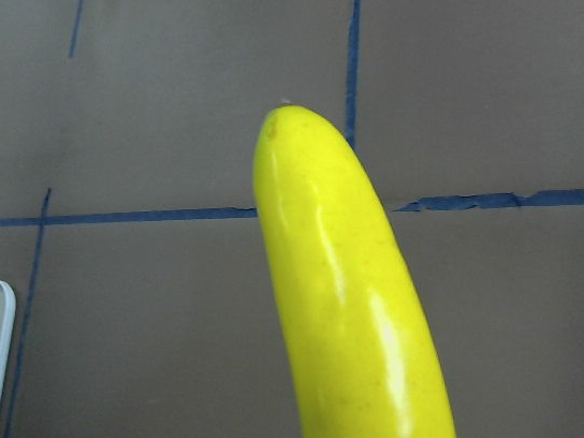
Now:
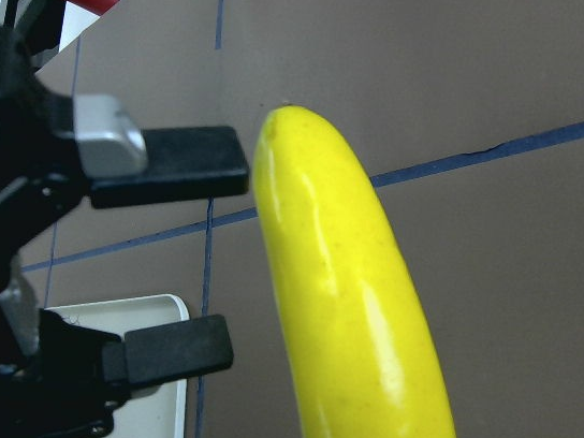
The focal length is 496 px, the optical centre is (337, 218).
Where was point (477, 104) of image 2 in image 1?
[251, 170]
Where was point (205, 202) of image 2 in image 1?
[41, 201]
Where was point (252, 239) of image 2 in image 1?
[76, 243]
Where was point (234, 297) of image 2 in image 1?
[55, 292]
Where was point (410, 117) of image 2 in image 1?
[206, 167]
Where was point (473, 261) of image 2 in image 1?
[229, 293]
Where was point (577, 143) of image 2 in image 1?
hidden
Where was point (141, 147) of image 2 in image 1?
out of view
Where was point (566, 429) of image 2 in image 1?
[262, 424]
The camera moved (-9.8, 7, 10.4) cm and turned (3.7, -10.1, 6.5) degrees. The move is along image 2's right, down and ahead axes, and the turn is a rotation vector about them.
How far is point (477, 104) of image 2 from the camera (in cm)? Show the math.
Same point in image 1: (251, 170)
Lens distortion: small
With the camera's turn undone = (251, 170) rotated by (-3.7, 10.1, -6.5) degrees = (336, 208)
Disparity in x = 336 − 477 = -141 px
Pixels from centre = 336 − 337 = -1 px
Depth = (focal length × move right − pixels from centre × move ahead) / disparity = (496 × (-9.8) − (-1) × 10.4) / (-141) = (-4860.8 − (-10.4)) / (-141) = -4850.4 / (-141) = 34.4 cm
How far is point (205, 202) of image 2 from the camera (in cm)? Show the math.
Same point in image 1: (41, 201)
Lens distortion: small
With the camera's turn undone = (41, 201) rotated by (-3.7, 10.1, -6.5) degrees = (150, 259)
Disparity in y = 259 − 202 = 57 px
Pixels from centre = 259 − 218 = 41 px
Depth = (focal length × move down − pixels from centre × move ahead) / disparity = (496 × 7 − 41 × 10.4) / 57 = (3472 − 426.4) / 57 = 3045.6 / 57 = 53.4 cm
